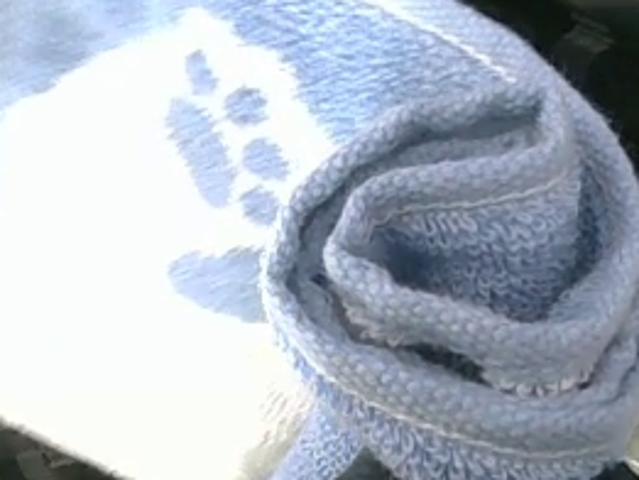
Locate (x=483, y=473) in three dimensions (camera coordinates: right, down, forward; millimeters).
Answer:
(18, 26, 103)

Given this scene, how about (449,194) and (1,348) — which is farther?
(1,348)

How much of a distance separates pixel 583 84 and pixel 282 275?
0.052 metres

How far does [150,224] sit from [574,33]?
86mm

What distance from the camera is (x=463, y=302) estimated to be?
0.115m

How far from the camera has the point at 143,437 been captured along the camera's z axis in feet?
0.684

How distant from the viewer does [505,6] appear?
0.136 meters

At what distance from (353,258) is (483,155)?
2.3 centimetres

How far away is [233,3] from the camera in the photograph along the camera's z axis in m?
0.146

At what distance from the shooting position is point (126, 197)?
180mm

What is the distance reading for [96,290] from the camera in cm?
19.6

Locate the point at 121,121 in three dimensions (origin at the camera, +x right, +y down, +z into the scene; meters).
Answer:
(-0.033, -0.020, 0.172)

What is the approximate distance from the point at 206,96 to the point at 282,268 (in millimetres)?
50

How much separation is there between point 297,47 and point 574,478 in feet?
0.242

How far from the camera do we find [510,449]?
100 mm

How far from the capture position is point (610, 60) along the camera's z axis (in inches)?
5.11

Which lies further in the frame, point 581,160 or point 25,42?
point 25,42

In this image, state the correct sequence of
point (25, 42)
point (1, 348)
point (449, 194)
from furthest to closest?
1. point (1, 348)
2. point (25, 42)
3. point (449, 194)

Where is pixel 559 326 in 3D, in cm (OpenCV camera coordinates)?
(2.6, 1.0, 10.4)

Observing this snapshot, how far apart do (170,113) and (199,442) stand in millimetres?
74

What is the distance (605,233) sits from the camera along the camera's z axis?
0.113m

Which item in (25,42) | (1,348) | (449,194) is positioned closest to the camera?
(449,194)
